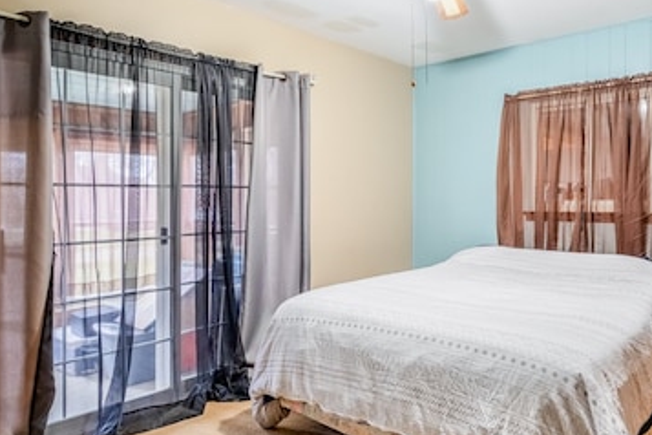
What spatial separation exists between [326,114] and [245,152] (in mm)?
842

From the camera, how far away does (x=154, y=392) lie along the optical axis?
3.03 m

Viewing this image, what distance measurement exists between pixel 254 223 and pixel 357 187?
1.08 metres

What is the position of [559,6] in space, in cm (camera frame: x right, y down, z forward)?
(148, -133, 298)

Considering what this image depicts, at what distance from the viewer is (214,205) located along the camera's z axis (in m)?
3.15

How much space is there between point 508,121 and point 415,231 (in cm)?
133

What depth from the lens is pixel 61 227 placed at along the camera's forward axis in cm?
261

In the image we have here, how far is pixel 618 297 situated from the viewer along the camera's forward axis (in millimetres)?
2364

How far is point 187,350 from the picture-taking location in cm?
313

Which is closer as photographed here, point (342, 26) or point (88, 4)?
point (88, 4)

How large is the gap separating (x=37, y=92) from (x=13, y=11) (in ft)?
1.37

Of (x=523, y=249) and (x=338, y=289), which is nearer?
(x=338, y=289)

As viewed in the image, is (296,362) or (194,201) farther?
(194,201)

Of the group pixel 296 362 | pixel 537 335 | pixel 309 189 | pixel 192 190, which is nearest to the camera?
pixel 537 335

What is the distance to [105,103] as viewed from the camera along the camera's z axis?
2.75 metres

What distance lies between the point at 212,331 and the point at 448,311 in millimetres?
1575

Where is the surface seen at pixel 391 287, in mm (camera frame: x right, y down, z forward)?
(370, 379, 2719)

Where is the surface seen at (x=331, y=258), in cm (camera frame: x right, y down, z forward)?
(7, 32, 395)

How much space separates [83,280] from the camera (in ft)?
8.81

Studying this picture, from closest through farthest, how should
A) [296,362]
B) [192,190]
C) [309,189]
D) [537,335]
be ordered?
[537,335] < [296,362] < [192,190] < [309,189]

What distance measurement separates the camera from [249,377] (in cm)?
327

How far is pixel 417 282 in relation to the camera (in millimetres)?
2886

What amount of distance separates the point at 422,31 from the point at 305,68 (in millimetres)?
903
